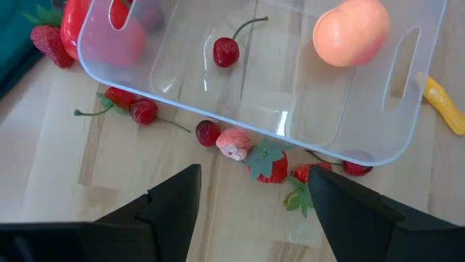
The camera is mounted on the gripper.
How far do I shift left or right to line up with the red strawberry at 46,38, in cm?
left 16.3cm
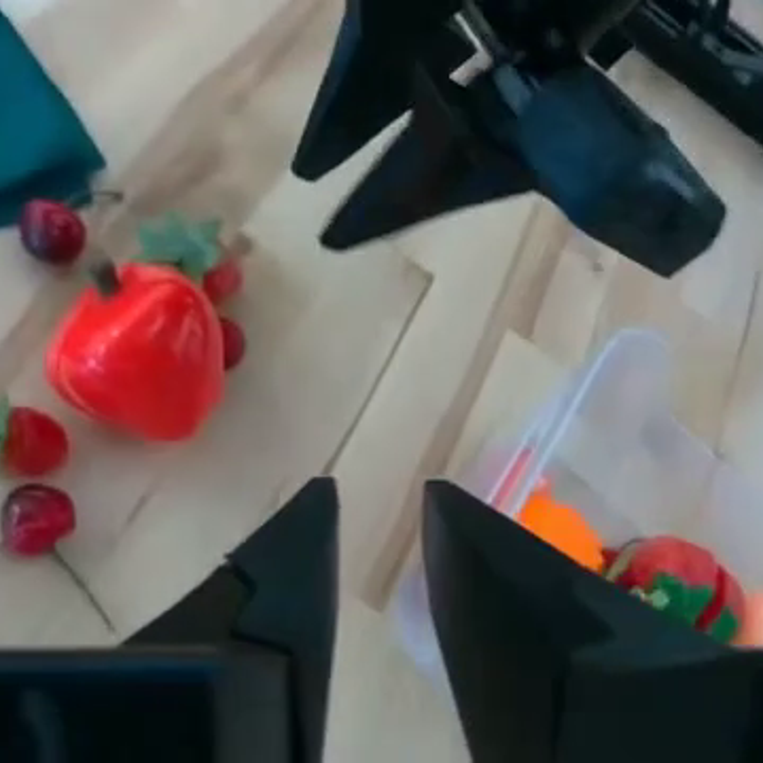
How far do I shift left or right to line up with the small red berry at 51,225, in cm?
left 11.0cm
